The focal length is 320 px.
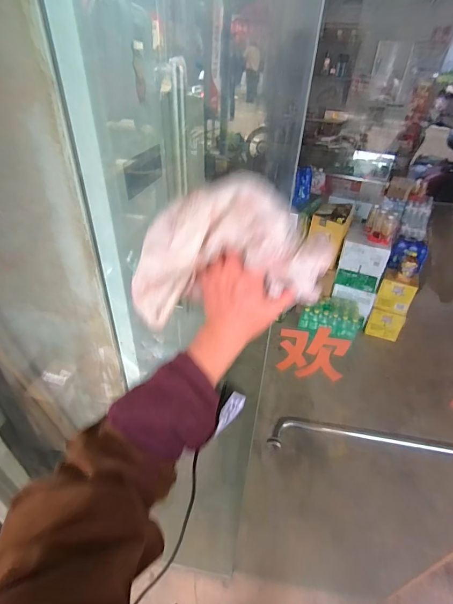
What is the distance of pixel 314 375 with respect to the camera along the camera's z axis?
196.4 centimetres

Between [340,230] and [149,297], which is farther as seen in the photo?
[340,230]

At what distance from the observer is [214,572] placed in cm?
117.1

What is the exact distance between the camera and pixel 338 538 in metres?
1.37

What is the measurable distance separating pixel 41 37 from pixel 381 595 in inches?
74.34

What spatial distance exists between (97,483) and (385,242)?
2098mm

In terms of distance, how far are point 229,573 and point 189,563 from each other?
0.15 meters

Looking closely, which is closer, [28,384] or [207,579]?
[207,579]

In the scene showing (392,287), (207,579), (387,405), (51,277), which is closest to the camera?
(51,277)

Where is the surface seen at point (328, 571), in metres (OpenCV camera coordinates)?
(0.386, 1.022, 1.230)

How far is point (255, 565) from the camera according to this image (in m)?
1.19

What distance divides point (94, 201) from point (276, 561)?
4.476 feet

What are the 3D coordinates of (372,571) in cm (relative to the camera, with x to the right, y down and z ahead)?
(57.8, 106.9, 128.4)

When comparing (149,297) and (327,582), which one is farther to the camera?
(327,582)

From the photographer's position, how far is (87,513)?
0.26 m

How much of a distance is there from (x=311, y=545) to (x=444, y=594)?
466mm

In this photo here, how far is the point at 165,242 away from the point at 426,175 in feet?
8.74

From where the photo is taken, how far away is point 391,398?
6.115 feet

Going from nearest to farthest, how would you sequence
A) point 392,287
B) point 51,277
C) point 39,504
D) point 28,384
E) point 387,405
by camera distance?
1. point 39,504
2. point 51,277
3. point 28,384
4. point 387,405
5. point 392,287

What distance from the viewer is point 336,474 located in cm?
149.9

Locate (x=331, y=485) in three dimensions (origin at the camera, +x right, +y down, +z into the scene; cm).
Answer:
(48.1, 84.3, 148.5)

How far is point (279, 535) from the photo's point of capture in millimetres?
1246

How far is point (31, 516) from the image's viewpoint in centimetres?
28.5
